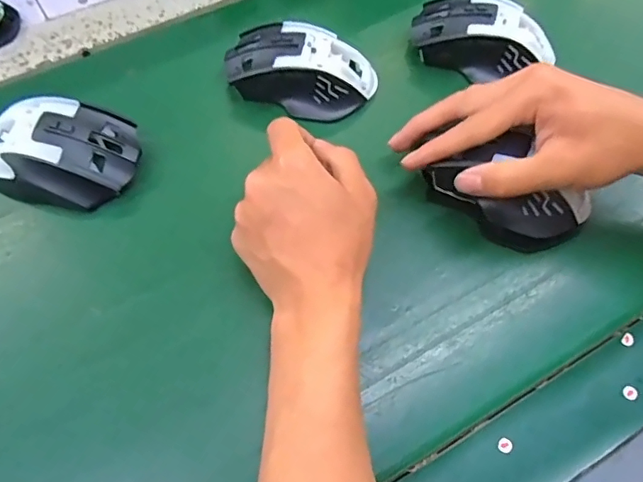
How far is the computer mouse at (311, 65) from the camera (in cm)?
37.7
